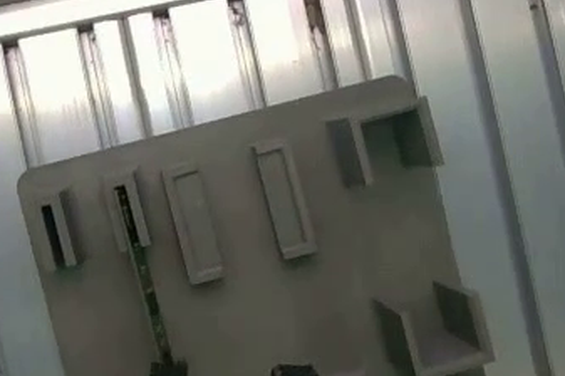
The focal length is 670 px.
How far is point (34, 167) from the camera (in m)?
0.334
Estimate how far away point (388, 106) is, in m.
0.304
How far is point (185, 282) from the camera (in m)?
0.333
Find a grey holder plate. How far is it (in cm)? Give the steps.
Location: (294, 229)
Edge pixels: (64, 363), (454, 262)
Size in the image = sqrt((454 - 64)^2 + (363 - 262)^2) = 403 px
Physical size ≈ 20.4 cm
Depth = focal length * physical size / size in the image = 670 * 20.4 / 403 = 33.9 cm
